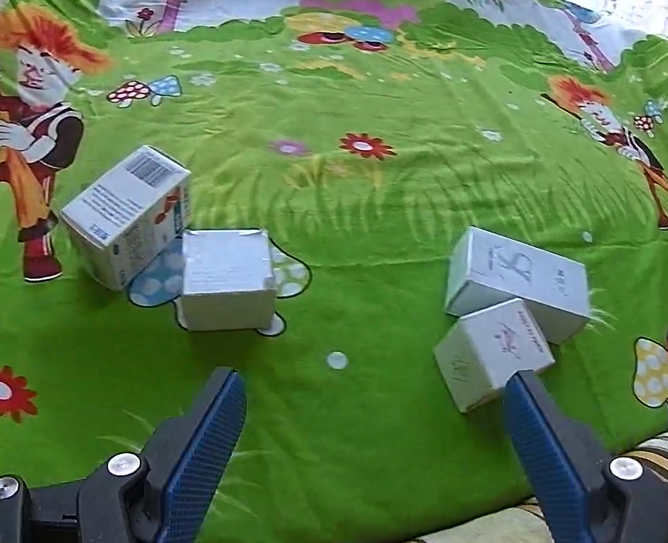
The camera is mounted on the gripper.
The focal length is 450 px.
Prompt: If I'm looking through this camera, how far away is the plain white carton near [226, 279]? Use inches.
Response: The depth is 8.2 in.

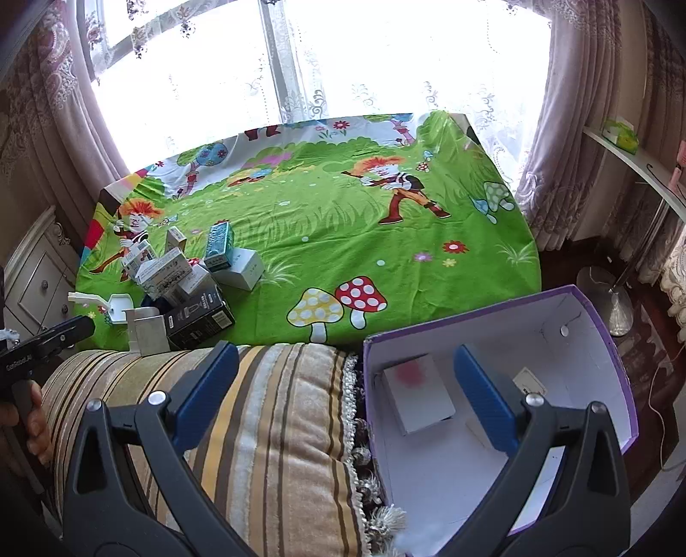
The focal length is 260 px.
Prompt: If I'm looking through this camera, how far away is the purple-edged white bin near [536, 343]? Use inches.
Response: The depth is 12.7 in.

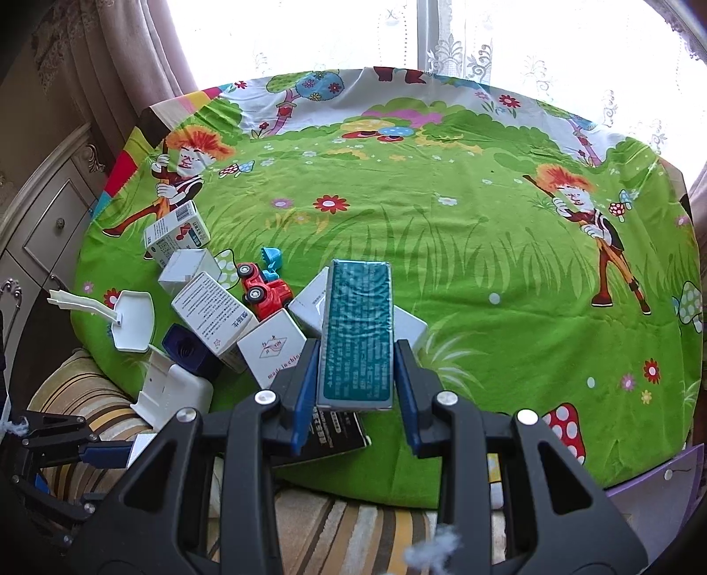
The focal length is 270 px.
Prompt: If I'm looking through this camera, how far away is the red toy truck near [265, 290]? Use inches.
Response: The depth is 7.5 in.

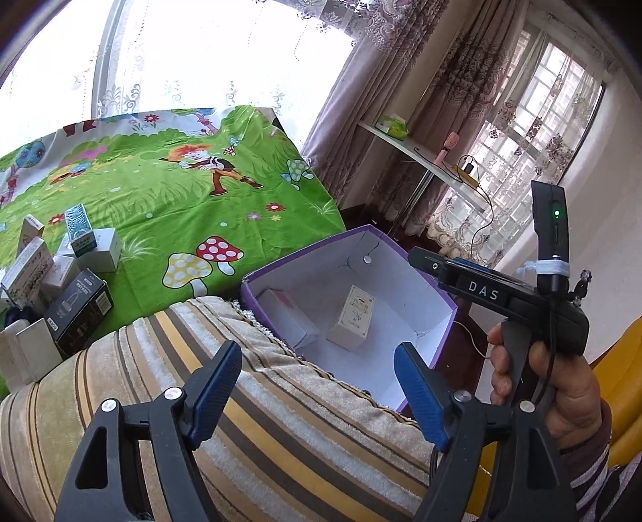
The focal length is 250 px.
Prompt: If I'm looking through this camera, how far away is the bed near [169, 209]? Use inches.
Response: The depth is 12.8 in.

